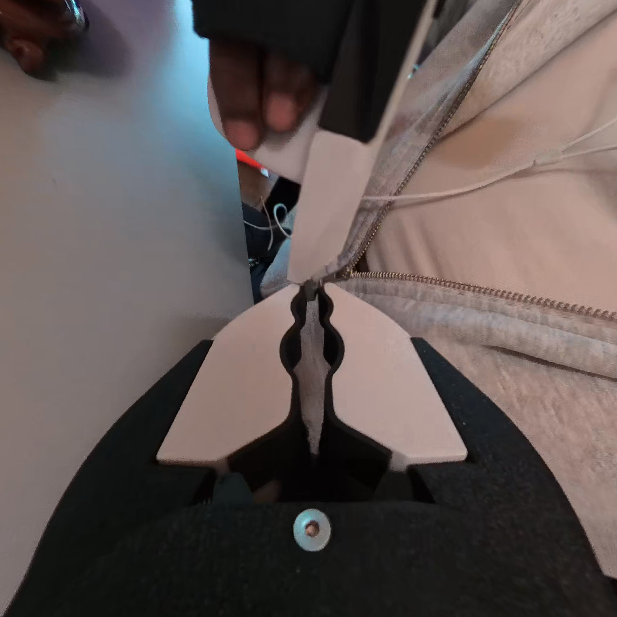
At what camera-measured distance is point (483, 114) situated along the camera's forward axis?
0.189m

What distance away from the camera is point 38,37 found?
17.2 centimetres

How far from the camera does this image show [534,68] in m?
0.173

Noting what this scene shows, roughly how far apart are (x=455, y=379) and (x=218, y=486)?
0.060m

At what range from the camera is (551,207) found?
158 mm

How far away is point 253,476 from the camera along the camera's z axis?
0.069 m

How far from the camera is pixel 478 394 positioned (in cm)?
7.6

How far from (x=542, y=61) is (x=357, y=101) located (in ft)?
0.556

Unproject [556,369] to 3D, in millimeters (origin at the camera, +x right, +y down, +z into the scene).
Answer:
(107, 26, 136)

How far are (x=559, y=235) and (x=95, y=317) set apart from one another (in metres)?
0.228

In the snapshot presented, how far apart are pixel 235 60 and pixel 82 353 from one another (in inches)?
5.24

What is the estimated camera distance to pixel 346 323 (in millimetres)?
102

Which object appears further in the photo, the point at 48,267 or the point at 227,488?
the point at 48,267

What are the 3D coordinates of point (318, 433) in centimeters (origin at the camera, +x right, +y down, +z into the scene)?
(0.8, 8.9, 22.6)

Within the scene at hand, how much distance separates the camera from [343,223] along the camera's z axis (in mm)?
101

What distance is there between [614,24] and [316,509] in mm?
254

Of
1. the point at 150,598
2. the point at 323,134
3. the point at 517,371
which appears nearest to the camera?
the point at 150,598

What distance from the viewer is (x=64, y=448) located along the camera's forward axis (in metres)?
0.127

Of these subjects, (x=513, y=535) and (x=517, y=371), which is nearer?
(x=513, y=535)

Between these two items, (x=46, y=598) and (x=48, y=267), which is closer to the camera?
(x=46, y=598)

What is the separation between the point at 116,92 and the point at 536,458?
292 millimetres

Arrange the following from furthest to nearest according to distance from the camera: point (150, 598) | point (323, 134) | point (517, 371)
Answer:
point (517, 371), point (323, 134), point (150, 598)

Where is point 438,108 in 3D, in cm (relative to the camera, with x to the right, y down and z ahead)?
(7.6, -11.6, 18.5)
